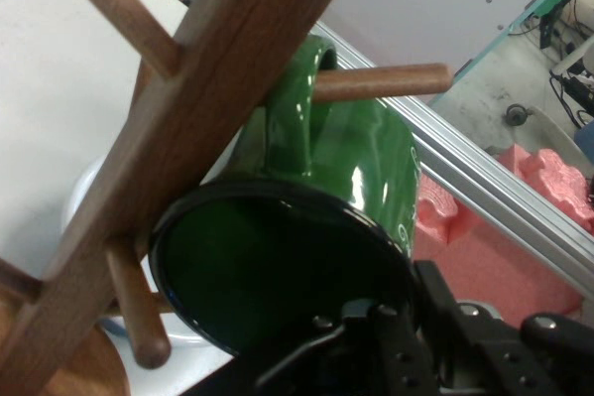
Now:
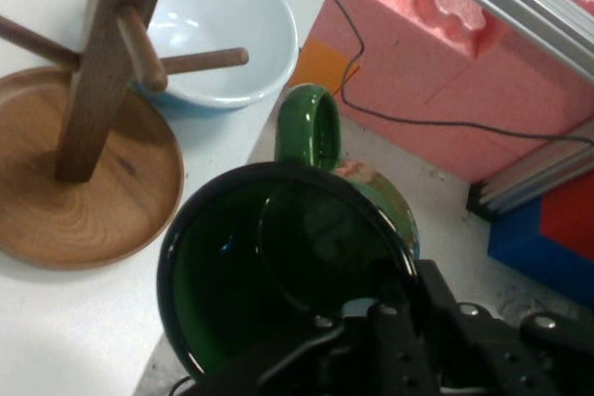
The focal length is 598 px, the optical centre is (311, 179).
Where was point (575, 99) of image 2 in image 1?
[549, 293]
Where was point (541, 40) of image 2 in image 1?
[517, 236]
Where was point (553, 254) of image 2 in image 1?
out of view
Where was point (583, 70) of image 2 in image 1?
[559, 269]
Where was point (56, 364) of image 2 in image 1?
out of view
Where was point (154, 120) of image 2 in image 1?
[102, 349]
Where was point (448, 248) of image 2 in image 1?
out of view
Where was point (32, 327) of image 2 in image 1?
out of view
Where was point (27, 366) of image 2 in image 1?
out of view
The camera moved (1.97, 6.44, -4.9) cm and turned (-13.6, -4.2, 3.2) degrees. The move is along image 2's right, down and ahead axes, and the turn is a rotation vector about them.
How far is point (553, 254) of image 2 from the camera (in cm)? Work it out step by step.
Match in image 1: out of view, so can't triangulate
Depth by eye ~ 123.9 cm
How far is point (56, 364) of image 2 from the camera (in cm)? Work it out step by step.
Match in image 1: out of view, so can't triangulate
Depth by eye ~ 37.1 cm
